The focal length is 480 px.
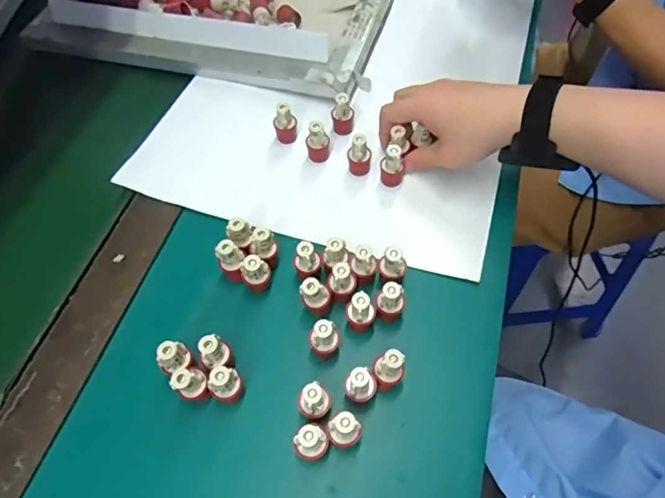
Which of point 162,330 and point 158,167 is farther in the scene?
point 158,167

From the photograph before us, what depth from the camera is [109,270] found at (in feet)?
1.41

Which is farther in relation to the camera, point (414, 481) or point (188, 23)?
point (188, 23)

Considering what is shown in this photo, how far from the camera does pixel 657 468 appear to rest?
0.38 m

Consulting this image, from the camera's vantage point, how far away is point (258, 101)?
51.1 cm

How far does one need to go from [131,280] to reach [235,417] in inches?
6.04

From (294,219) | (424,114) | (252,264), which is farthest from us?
(294,219)

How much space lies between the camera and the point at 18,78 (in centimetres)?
61.2

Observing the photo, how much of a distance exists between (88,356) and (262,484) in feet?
0.56

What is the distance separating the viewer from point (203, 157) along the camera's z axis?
1.600ft

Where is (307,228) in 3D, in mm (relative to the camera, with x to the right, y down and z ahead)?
(-24, -19, 460)

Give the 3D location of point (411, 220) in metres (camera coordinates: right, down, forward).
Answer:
(0.076, -0.027, 0.456)

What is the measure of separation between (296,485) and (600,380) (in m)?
1.03

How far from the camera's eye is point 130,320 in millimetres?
385

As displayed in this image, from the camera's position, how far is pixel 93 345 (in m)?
0.40

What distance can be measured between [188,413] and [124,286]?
12.8 cm

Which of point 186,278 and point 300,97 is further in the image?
point 300,97

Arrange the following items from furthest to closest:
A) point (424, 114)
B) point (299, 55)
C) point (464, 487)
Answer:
point (299, 55), point (424, 114), point (464, 487)

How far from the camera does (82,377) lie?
1.260ft

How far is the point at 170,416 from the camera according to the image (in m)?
0.37

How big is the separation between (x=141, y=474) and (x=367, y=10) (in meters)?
0.52

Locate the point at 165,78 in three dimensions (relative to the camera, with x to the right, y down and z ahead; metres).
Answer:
(-0.193, -0.198, 0.565)

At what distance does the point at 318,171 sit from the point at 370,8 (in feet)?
0.73
